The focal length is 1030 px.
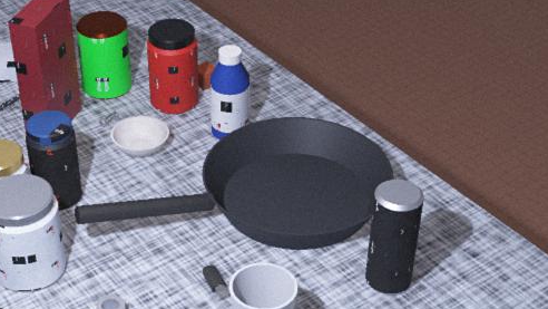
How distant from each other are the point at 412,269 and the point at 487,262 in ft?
0.361

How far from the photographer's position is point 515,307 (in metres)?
1.187

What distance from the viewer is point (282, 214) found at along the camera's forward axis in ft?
4.261

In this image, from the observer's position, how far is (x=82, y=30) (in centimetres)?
144.3

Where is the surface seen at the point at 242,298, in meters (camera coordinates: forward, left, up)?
(1.114, 0.034, -0.156)

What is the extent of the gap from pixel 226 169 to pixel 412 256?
30.0cm

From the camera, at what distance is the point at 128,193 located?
4.368 feet

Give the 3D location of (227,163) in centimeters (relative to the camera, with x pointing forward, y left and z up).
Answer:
(135.6, 6.1, -1.2)

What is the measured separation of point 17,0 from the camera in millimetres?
1735

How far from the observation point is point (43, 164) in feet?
4.093

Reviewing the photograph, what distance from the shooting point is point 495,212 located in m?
2.674

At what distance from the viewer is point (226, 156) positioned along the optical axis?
1356mm

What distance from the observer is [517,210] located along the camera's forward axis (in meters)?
2.683

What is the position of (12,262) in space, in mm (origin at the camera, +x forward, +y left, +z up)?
(1147, 297, -123)
